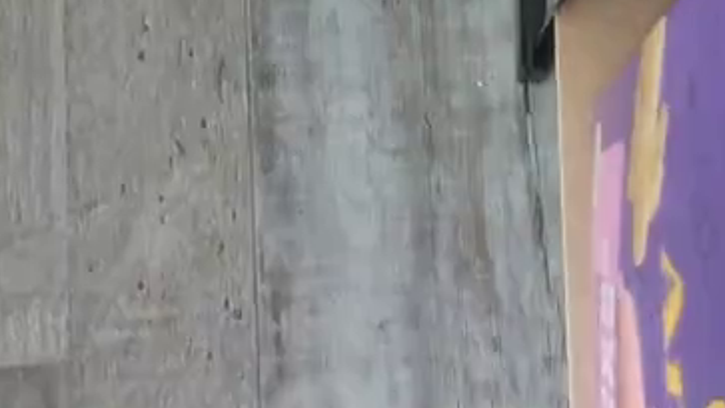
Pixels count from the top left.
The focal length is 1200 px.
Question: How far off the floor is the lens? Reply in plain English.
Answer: It's 37.6 centimeters up.

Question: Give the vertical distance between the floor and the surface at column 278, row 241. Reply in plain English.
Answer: It's 0.0 centimeters up.

